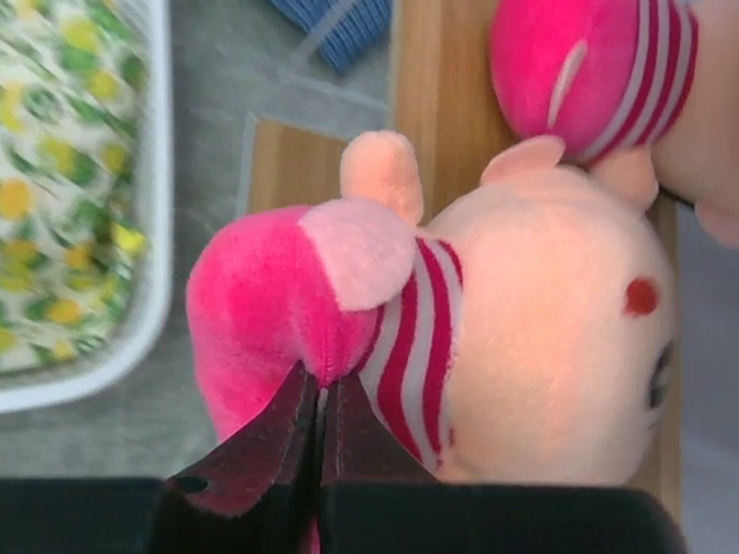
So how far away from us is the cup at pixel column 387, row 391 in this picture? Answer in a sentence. I'd need a view that shows the cup, and this one doesn't.
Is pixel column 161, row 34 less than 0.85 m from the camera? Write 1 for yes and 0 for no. 1
